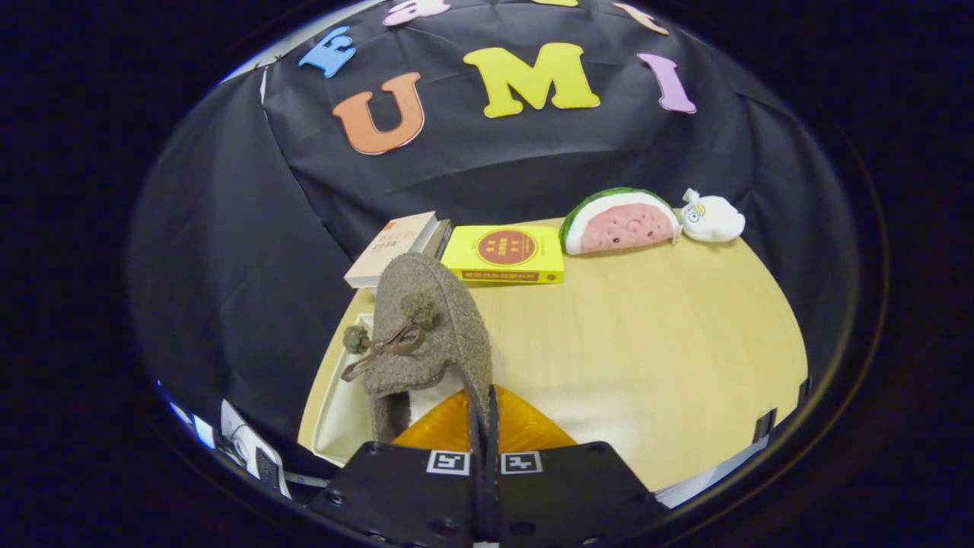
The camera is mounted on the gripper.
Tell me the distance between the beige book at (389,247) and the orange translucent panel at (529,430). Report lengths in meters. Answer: Looks like 0.570 m.
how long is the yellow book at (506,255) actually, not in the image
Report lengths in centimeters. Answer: 25.8 cm.
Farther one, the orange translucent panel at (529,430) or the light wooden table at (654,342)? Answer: The light wooden table, it's more distant.
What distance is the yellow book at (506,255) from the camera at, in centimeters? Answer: Close to 52.0 cm.
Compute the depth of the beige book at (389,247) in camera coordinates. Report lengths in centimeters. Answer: I'd say 56.1 cm.
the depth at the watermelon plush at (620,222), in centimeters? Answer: It's about 47.2 cm away.
